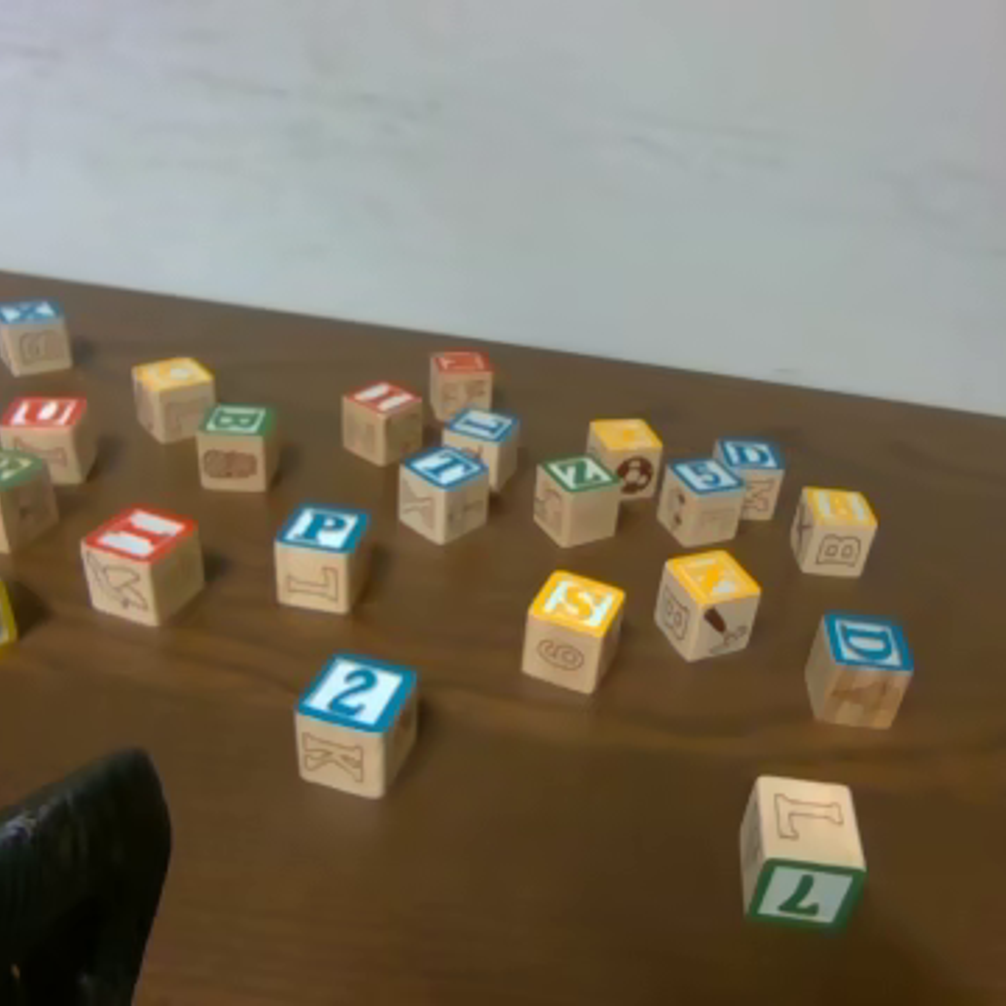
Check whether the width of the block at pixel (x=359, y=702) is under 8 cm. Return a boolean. true
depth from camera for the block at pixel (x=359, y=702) ~11.2 in
